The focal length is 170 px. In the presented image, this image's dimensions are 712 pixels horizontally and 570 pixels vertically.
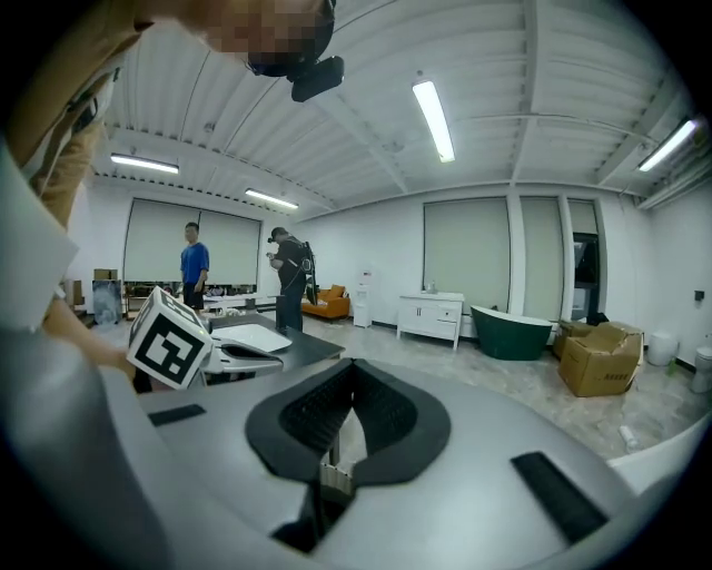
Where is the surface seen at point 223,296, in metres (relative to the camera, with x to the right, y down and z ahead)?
(-3.449, 0.471, 3.713)

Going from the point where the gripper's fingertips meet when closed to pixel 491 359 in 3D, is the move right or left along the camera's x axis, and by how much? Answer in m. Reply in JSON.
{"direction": "right", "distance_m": 1.879}

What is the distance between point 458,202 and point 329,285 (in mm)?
3475

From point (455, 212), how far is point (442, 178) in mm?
658

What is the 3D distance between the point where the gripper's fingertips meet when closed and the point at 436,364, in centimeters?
225.8

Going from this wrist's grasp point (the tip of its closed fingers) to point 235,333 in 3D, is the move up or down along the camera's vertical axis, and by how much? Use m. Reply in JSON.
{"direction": "down", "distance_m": 0.226}

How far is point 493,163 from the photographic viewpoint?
1844 millimetres

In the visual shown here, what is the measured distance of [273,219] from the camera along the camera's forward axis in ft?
15.24

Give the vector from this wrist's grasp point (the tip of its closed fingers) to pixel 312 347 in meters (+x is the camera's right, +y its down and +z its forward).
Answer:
(-0.172, 0.235, 0.550)

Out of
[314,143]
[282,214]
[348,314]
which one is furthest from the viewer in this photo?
[282,214]

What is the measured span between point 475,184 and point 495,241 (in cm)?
102.2

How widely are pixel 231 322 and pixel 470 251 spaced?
11.049ft

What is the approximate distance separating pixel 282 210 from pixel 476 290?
207.22 inches

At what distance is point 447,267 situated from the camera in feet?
9.32

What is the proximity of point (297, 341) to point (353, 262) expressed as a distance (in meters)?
3.30

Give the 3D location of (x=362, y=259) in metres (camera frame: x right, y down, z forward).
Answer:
(0.157, -0.428, 3.796)

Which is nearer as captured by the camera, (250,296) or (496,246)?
(496,246)

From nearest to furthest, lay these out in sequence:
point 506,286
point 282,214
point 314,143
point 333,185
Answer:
point 314,143
point 506,286
point 333,185
point 282,214

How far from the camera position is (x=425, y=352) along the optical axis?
7.214ft

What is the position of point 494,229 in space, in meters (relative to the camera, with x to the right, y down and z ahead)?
(2.414, -0.846, 2.362)

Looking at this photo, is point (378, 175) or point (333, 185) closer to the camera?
point (378, 175)

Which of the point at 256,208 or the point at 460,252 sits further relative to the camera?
the point at 256,208

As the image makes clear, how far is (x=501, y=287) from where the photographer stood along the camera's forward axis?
2317 mm

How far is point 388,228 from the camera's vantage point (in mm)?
3427

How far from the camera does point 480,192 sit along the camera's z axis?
2.39 metres

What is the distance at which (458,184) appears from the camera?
2401mm

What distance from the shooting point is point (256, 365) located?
7.23 inches
